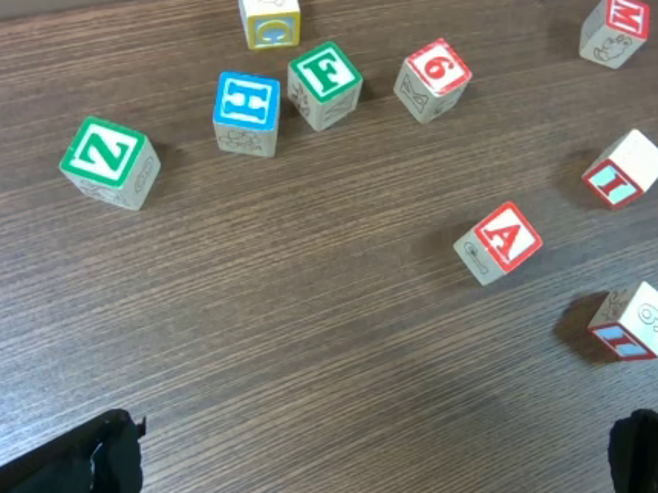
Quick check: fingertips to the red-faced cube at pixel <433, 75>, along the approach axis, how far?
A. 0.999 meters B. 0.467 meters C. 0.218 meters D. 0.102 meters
C.
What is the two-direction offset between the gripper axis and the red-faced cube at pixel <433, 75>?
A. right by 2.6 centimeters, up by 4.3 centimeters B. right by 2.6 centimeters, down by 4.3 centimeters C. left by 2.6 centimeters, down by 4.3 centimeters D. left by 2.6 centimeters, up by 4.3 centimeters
A.
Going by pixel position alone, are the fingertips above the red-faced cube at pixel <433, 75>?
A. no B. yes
A.
